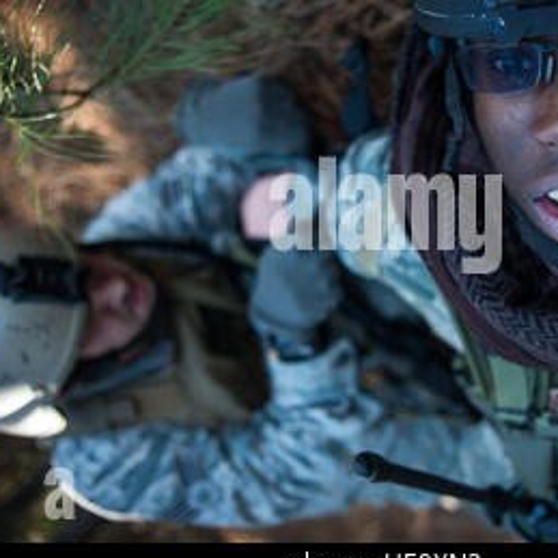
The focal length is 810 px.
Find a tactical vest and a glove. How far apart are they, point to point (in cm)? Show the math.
Tactical vest: pixel (188, 360), depth ≈ 88.6 cm
Glove: pixel (294, 294), depth ≈ 77.8 cm
Gap across the image ≈ 15.0 cm
Depth gap = 88.6 − 77.8 = 10.8 cm
Straight-line distance = √(gap across the image² + depth gap²) = √(15.0² + 10.8²) = 18.5 cm
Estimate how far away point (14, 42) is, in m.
0.579
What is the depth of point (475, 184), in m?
0.615
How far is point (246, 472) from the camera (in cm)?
84.4
